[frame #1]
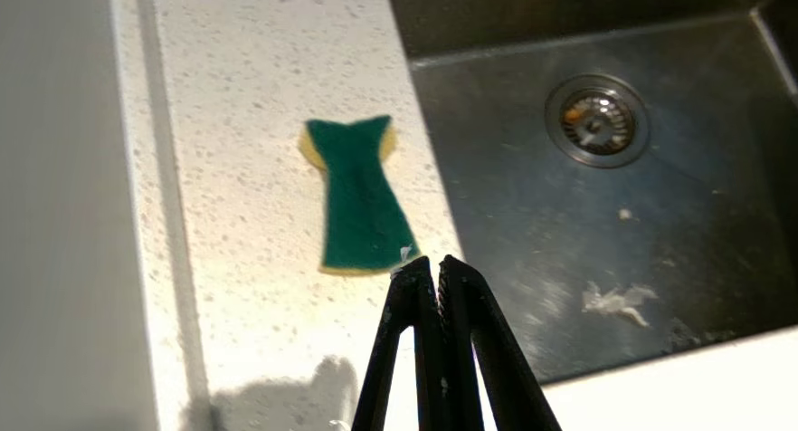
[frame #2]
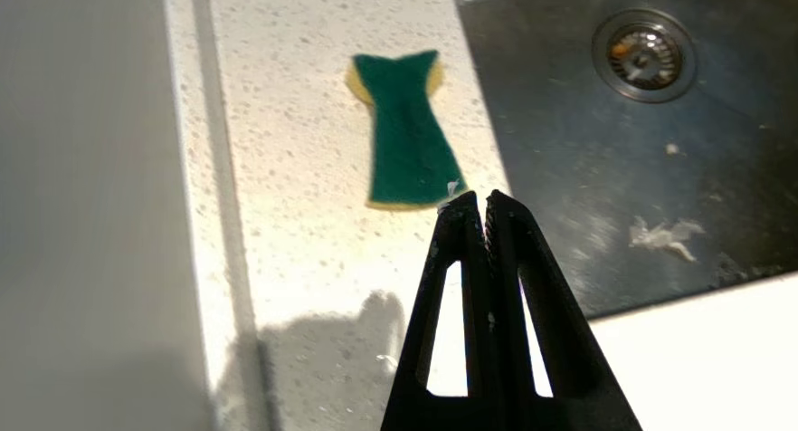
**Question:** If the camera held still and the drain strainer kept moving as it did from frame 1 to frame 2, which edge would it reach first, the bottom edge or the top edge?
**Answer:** the top edge

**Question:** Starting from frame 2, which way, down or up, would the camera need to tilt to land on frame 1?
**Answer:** up

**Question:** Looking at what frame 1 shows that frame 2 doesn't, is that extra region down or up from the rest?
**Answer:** up

